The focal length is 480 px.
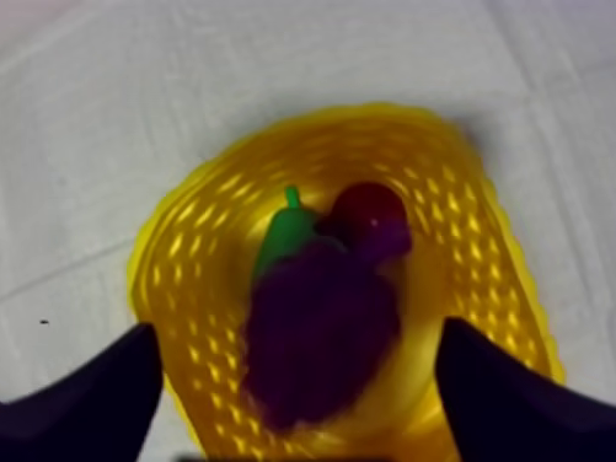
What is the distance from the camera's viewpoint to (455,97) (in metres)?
0.312

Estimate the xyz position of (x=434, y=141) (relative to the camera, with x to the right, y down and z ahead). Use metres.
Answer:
(0.060, -0.042, 0.219)

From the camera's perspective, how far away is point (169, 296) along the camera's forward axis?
227 mm

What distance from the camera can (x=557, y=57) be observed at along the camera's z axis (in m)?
0.305

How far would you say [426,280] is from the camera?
0.970 feet

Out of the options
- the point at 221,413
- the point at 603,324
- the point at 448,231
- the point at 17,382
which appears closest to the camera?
the point at 221,413

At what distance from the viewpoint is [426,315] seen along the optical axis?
0.295 m

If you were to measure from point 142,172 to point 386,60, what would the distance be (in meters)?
0.192

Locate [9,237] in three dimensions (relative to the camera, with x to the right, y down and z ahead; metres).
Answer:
(-0.249, 0.005, 0.342)

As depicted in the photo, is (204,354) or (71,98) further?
(71,98)

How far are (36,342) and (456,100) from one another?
371 millimetres

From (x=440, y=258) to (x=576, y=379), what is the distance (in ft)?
0.471

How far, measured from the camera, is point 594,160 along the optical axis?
300 millimetres

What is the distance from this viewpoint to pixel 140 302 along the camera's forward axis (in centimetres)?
21.7

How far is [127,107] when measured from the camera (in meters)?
0.335

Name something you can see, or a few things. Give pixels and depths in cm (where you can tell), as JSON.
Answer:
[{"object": "small red fruit", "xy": [373, 219], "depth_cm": 27.4}, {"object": "grapes", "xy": [321, 334]}, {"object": "green fruit", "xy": [284, 236], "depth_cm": 27.5}]

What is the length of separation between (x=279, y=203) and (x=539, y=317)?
16.3 centimetres

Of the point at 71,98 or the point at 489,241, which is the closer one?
the point at 489,241
